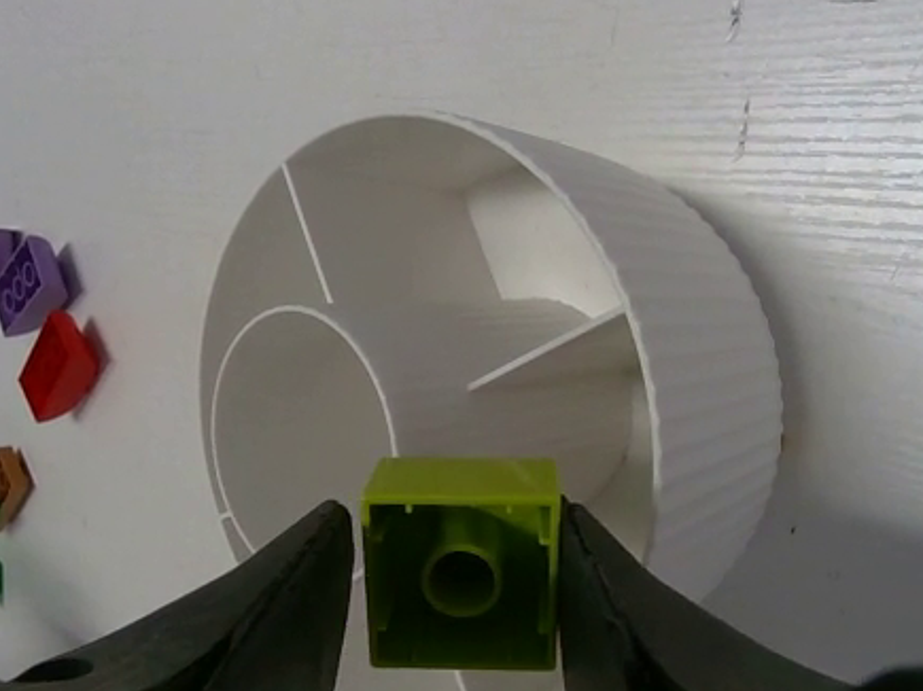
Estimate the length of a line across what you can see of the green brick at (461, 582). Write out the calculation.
Real size ~ 3.6 cm
Edges: (461, 458), (461, 668)
Apparent size = 668 - 458 = 210 px
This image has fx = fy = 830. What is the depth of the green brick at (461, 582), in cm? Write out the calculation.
Depth = focal length * real size / apparent size = 830 * 3.6 / 210 = 14.2 cm
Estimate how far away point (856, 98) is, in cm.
21.0
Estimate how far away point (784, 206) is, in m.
0.23
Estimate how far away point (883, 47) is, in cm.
20.5
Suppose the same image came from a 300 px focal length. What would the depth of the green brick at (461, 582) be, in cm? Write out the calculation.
Depth = focal length * real size / apparent size = 300 * 3.6 / 210 = 5.1 cm
